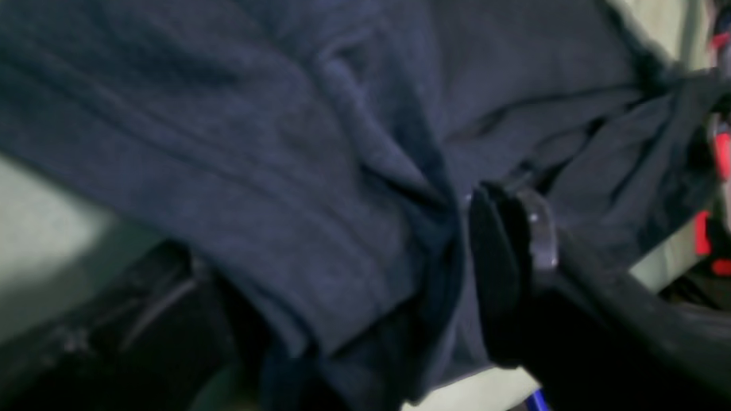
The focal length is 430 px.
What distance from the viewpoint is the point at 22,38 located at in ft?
0.281

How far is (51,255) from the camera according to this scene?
0.093 meters

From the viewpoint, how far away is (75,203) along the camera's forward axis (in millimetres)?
93

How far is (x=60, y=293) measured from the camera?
0.094 m

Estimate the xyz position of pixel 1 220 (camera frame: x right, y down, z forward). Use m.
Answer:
(-0.075, 0.003, 0.090)

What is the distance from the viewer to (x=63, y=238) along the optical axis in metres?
0.093

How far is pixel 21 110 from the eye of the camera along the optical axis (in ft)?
0.282

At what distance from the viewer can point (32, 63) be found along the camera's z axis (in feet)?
0.283

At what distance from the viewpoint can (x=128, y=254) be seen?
0.098 meters

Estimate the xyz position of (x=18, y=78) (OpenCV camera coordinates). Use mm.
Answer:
(-66, -24, 86)

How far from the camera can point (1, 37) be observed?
0.280 ft
